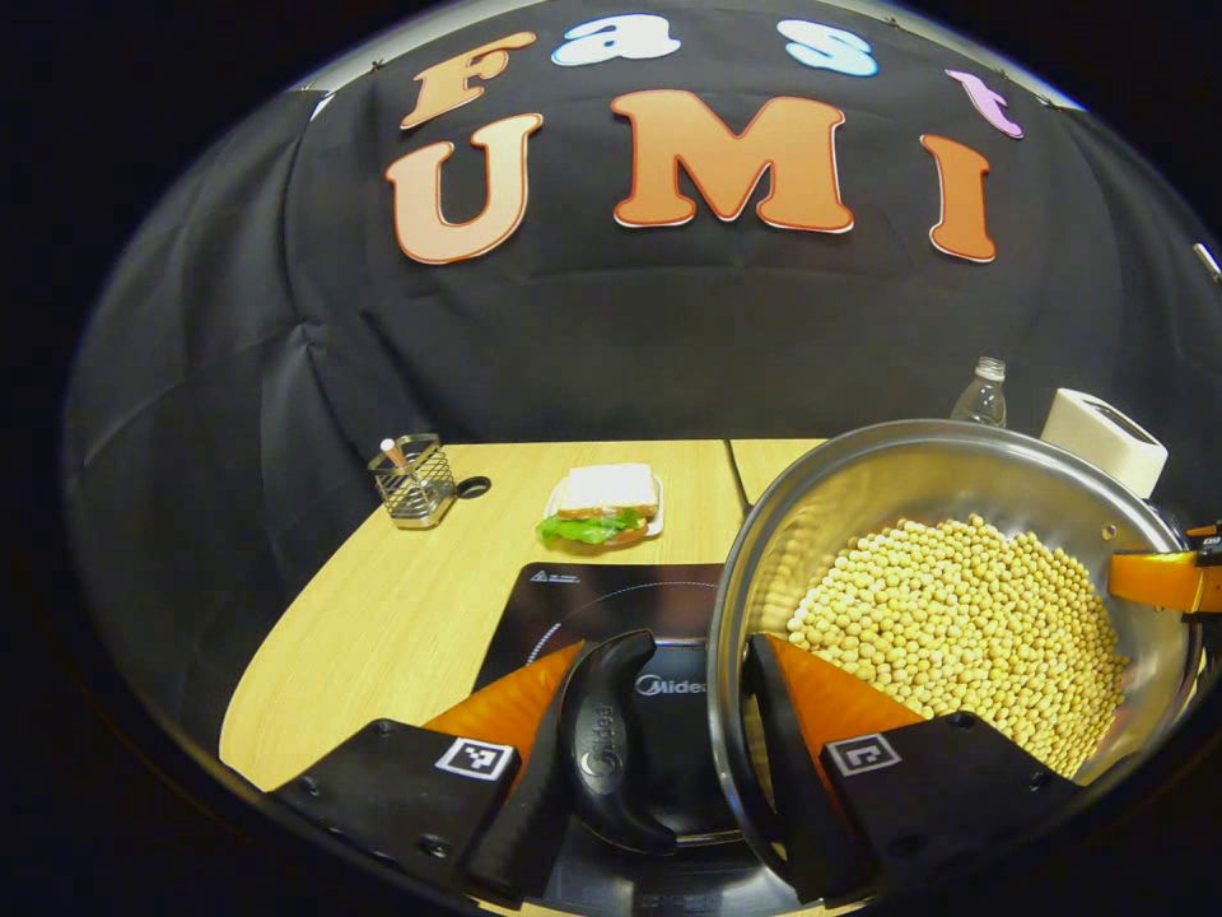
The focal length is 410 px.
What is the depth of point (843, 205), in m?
0.428
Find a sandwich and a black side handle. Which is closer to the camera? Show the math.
Sandwich: pixel (609, 494), depth ≈ 44.2 cm
Black side handle: pixel (597, 743), depth ≈ 7.5 cm
Comparison: 7.5 < 44.2
Closer to the camera: black side handle
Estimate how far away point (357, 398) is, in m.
0.651
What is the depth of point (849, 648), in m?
0.152
